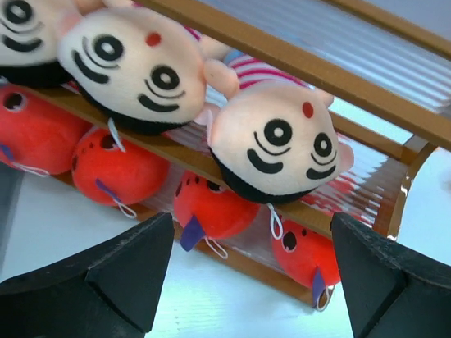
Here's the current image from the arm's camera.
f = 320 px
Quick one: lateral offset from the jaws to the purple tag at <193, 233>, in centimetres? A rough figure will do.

7 centimetres to the left

